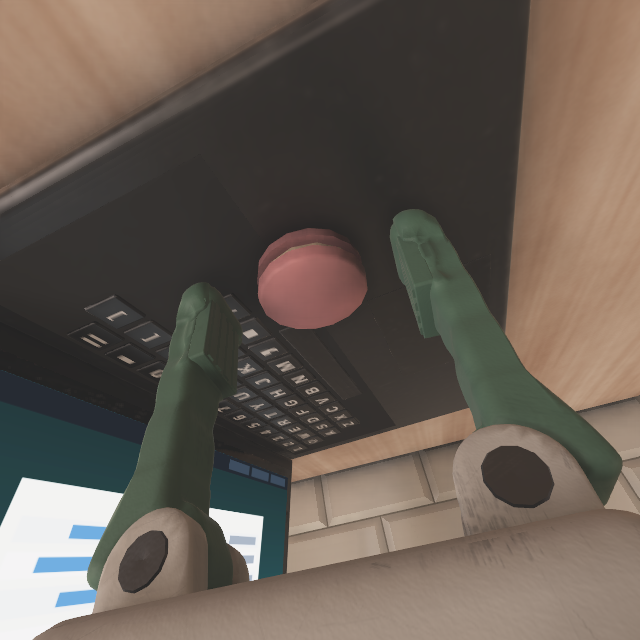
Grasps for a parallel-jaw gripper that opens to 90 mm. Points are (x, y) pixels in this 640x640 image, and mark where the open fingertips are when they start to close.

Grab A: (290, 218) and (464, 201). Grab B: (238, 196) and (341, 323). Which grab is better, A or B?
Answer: B

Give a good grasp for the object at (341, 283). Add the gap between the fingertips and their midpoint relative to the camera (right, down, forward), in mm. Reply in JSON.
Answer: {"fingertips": [[231, 286], [385, 255]], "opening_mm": 66, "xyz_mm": [-5, -21, 146]}

